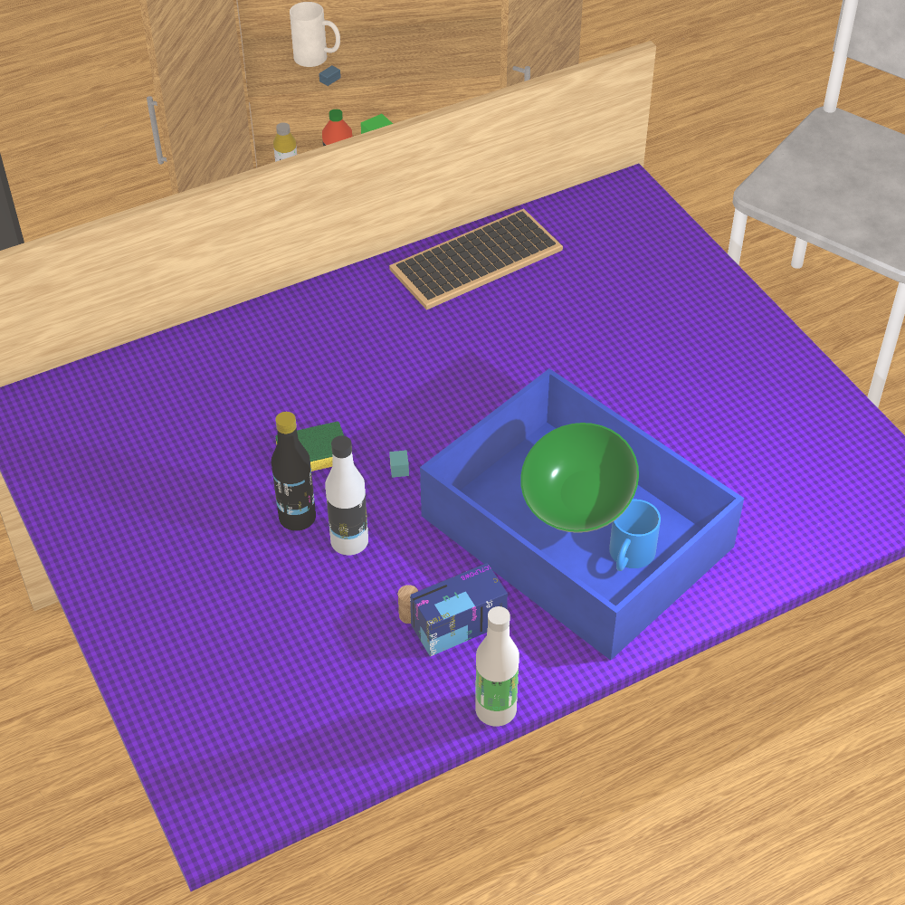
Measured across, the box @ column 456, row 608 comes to 0.1 metres.
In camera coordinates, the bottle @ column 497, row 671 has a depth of 2.2 metres.
